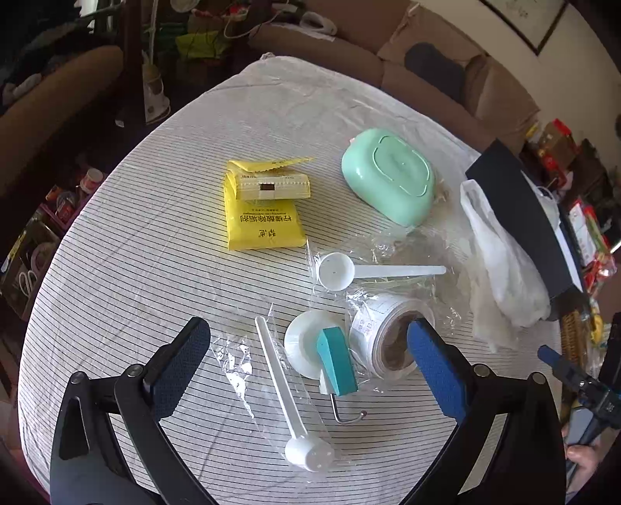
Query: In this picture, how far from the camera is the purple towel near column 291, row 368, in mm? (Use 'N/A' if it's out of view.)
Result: N/A
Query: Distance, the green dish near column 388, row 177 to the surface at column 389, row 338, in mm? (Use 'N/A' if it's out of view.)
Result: 175 mm
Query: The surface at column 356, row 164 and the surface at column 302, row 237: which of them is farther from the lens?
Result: the surface at column 356, row 164
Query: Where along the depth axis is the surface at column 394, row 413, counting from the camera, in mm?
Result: 152 mm
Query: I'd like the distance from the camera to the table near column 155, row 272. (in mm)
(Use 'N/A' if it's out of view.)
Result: 150 mm
